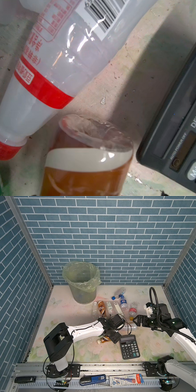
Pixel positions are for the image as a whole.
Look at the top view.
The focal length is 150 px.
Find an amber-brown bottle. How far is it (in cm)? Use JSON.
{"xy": [85, 177], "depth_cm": 8.0}
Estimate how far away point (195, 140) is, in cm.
12.7
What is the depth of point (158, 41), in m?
0.14
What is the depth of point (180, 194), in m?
0.16
